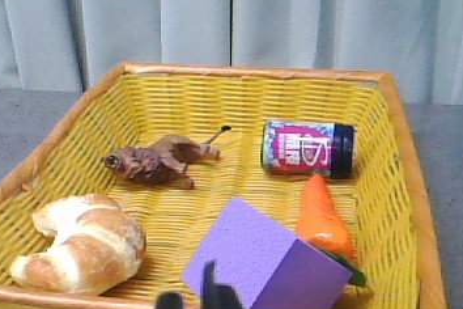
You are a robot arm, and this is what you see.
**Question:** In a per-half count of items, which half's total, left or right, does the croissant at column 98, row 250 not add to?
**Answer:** right

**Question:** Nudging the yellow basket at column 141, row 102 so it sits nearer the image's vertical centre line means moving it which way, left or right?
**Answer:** right

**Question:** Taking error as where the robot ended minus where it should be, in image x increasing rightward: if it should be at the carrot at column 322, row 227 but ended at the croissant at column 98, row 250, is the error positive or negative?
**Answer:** negative

